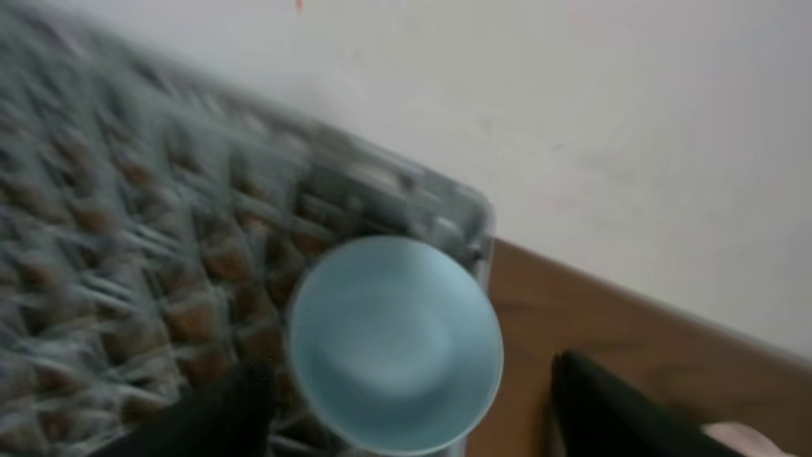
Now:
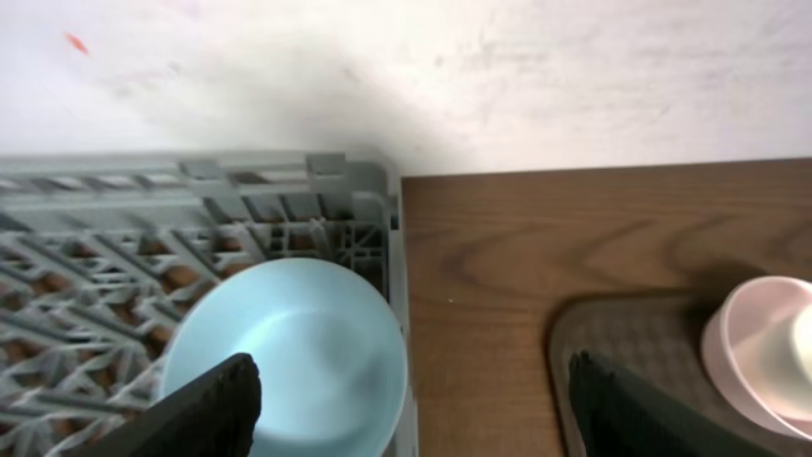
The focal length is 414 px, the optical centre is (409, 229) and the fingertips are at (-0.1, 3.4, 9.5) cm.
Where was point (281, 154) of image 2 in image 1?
[404, 159]
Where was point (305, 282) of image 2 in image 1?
[420, 270]
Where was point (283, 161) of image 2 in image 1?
[407, 167]
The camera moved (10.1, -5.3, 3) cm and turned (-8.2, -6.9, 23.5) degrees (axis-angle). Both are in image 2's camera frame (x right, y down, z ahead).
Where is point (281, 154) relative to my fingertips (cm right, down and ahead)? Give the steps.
In image 1: (404, 159)
Lens distortion: small
Corrected for the turn = (404, 159) rotated by (8.2, 6.9, -23.5) degrees = (412, 95)
Disparity in x = 412 - 281 = 131 px
Pixels from centre = 412 - 409 = 3 px
Depth = (focal length * move right - pixels from centre * move ahead) / disparity = (414 * 10.1 - 3 * 3) / 131 = (4181.4 - 9) / 131 = 4172.4 / 131 = 31.9 cm
Right of the camera = (x - centre x) * depth / focal length = (281 - 409) * 31.9 / 414 = -9.9 cm
Down from the camera = (y - centre y) * depth / focal length = (154 - 229) * 31.9 / 414 = -5.8 cm
From the fingertips = (right, down, depth) - fingertips = (-9.9, -5.8, 31.9) - (-0.1, 3.4, 9.5) = (-9.8, -9.2, 22.4) cm
Between the fingers? no
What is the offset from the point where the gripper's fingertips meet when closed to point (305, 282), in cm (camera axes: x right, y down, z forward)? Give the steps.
In image 1: (420, 270)
Lens distortion: small
Corrected for the turn = (420, 270) rotated by (8.2, 6.9, -23.5) degrees = (472, 194)
Disparity in x = 472 - 305 = 167 px
Pixels from centre = 472 - 409 = 63 px
Depth = (focal length * move right - pixels from centre * move ahead) / disparity = (414 * 10.1 - 63 * 3) / 167 = (4181.4 - 189) / 167 = 3992.4 / 167 = 23.9 cm
Right of the camera = (x - centre x) * depth / focal length = (305 - 409) * 23.9 / 414 = -6.0 cm
Down from the camera = (y - centre y) * depth / focal length = (282 - 229) * 23.9 / 414 = 3.1 cm
From the fingertips = (right, down, depth) - fingertips = (-6.0, 3.1, 23.9) - (-0.1, 3.4, 9.5) = (-5.9, -0.3, 14.4) cm
Between the fingers? no
